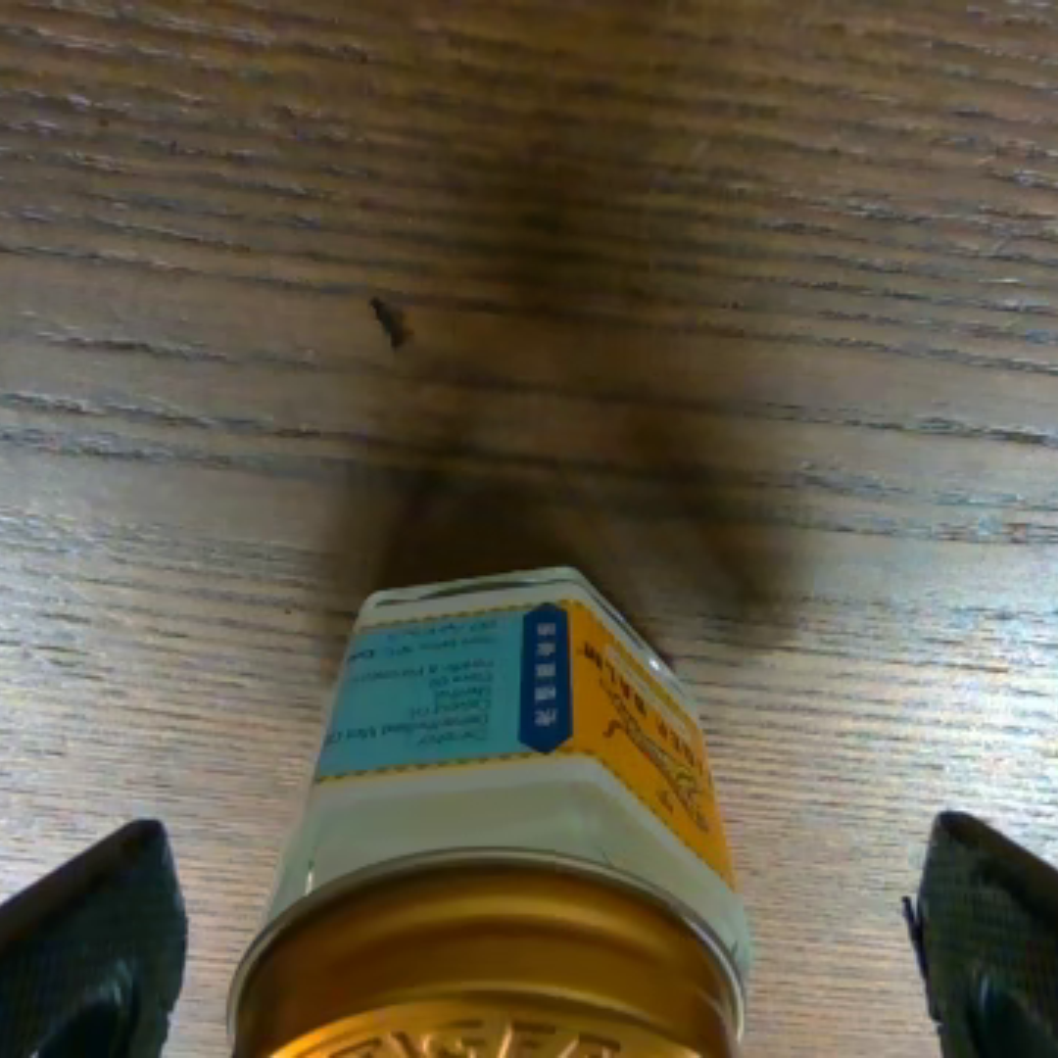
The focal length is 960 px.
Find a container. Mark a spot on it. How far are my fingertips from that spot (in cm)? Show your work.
Where the fingertips would meet: at (546, 869), depth ≈ 9.5 cm
Container: at (506, 909), depth ≈ 6.4 cm
Forward = object depth - fingertip depth = 6.4 - 9.5 = -3.1 cm
Right of the fingertips ≈ -0.2 cm
Down from the fingertips ≈ -0.8 cm
Straight-line distance = √(forward² + right² + down²) = √((-3.1)² + (-0.2)² + (-0.8)²) = 3.2 cm
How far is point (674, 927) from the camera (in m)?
0.07
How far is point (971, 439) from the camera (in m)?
0.10
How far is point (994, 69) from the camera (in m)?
0.08
